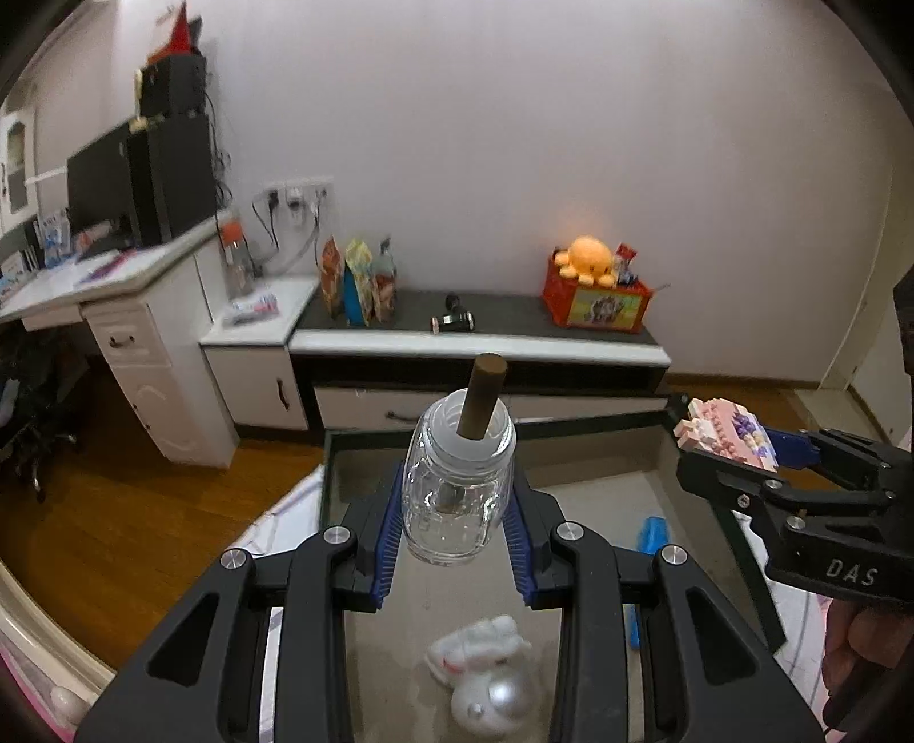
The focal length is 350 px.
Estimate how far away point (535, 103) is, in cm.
81.3
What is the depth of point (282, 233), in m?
1.03
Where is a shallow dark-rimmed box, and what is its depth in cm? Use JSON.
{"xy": [594, 424], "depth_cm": 25.9}
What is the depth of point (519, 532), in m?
0.08
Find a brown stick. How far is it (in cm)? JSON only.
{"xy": [481, 396], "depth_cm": 7.4}
